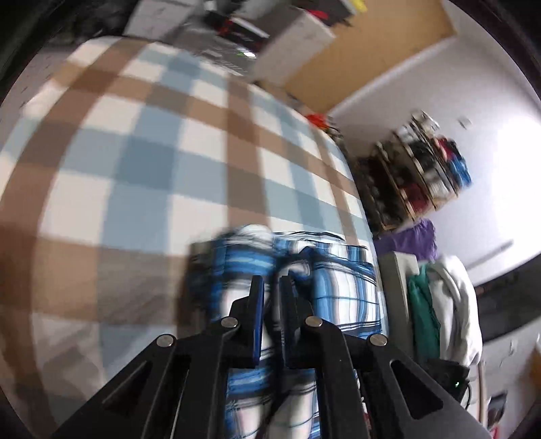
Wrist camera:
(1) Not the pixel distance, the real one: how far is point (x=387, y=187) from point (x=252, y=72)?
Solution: 1183 mm
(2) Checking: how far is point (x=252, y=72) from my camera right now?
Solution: 986 mm
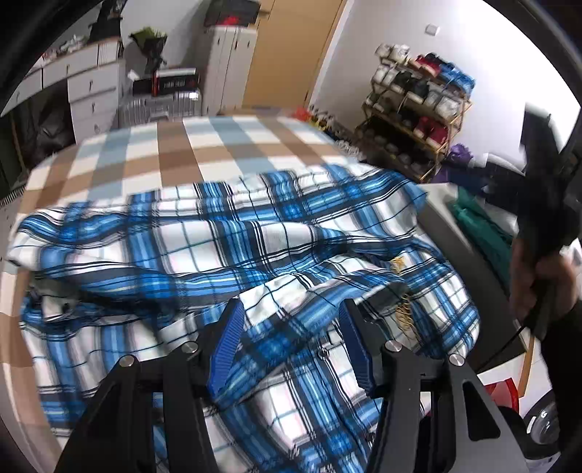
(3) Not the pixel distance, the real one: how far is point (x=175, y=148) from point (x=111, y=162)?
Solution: 123 mm
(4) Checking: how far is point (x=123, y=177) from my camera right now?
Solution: 259 mm
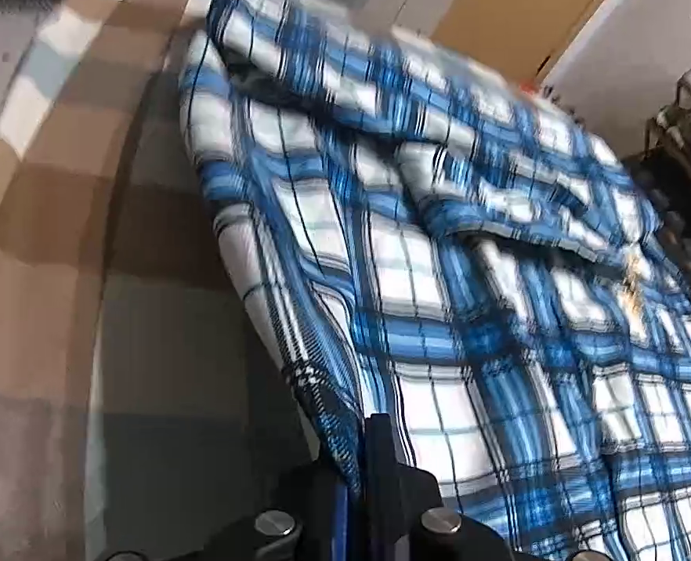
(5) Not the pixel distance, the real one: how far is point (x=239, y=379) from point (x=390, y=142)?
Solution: 202 mm
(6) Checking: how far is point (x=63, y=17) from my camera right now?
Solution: 258 mm
